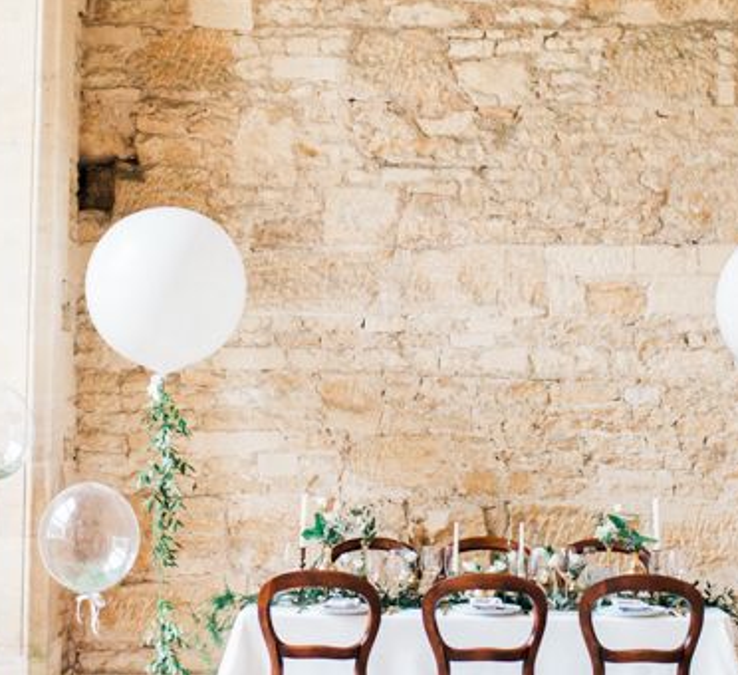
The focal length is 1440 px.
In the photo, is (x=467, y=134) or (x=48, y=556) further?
(x=467, y=134)

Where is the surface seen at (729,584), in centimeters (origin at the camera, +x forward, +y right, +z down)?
(603, 149, 102)

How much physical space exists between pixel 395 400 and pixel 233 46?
166 cm

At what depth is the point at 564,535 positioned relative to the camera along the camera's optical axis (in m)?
6.05

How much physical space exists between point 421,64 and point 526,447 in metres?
1.68

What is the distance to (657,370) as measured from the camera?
19.9 feet

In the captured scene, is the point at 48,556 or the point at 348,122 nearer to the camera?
the point at 48,556

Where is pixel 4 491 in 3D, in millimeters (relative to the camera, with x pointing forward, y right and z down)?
(5508, -1390, 585)

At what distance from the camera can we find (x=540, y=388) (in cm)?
607

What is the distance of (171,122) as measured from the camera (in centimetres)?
609

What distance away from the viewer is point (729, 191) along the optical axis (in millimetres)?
6064

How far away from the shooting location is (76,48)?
5966 millimetres

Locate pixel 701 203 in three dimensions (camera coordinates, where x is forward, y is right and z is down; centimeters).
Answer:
(607, 140, -57)

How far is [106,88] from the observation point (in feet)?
20.0

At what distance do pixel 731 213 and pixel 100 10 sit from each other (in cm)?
283

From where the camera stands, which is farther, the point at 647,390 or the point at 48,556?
the point at 647,390

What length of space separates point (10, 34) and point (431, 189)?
1845mm

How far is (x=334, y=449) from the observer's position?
6.04 m

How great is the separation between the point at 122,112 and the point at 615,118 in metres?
2.11

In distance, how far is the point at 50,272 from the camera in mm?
5628

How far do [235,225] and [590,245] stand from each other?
151cm
